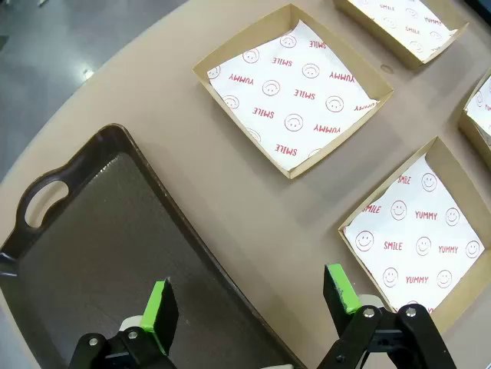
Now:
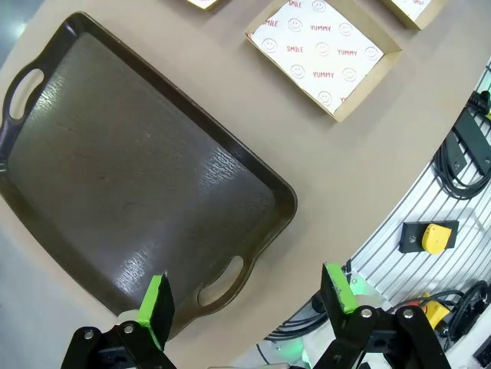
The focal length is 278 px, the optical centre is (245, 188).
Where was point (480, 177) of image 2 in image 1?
out of view
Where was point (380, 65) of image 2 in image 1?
[478, 264]
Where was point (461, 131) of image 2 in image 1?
out of view
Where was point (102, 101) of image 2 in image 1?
[135, 259]
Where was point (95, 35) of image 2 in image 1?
[137, 163]
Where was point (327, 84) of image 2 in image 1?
[418, 293]
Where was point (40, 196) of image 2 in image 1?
[50, 324]
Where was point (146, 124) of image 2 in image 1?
[187, 307]
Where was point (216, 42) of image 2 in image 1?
[296, 222]
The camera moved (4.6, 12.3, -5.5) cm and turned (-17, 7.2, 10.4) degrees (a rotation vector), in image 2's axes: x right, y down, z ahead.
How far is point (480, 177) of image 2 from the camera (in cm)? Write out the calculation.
Same point in image 1: out of view, so can't triangulate
Depth ≈ 47.1 cm
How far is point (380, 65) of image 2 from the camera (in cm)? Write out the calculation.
Same point in image 1: (478, 264)
Lens distortion: too large to triangulate
Depth ≈ 29.6 cm
